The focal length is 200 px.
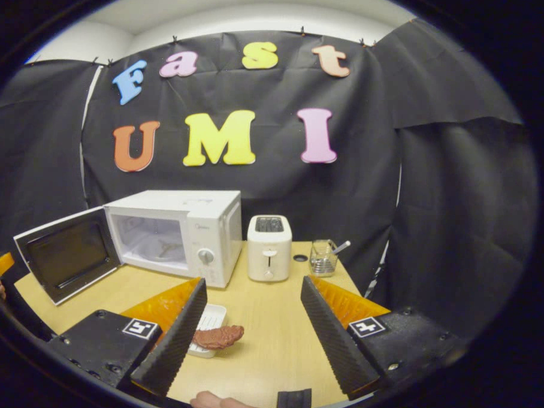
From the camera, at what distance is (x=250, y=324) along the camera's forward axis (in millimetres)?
352

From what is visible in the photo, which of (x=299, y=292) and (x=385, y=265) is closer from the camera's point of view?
(x=299, y=292)

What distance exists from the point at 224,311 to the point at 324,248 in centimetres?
40.6

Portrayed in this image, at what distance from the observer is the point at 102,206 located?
1.455ft

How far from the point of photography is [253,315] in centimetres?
38.3

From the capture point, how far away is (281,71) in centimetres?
78.5

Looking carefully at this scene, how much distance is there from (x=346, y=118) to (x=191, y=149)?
788 millimetres

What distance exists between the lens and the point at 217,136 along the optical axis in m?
0.857

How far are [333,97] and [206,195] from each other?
0.810m

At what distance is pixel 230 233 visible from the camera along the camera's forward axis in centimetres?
53.6

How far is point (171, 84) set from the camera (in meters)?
0.730

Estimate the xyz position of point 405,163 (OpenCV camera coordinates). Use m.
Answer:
(0.661, -0.220, 0.755)

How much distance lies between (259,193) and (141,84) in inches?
39.94

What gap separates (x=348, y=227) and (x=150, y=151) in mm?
1129

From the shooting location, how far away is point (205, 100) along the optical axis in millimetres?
802

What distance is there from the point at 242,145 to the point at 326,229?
627mm

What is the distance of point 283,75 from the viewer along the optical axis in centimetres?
79.2

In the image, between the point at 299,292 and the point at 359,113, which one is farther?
the point at 359,113

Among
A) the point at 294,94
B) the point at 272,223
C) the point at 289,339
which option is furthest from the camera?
the point at 294,94

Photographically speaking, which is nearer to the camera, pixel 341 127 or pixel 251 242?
pixel 251 242

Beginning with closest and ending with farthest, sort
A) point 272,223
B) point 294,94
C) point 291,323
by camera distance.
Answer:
point 291,323, point 272,223, point 294,94

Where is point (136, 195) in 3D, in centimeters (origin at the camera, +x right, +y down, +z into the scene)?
(-55.1, -4.0, 64.9)

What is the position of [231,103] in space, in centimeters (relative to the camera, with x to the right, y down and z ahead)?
(-18.4, -56.7, 82.5)
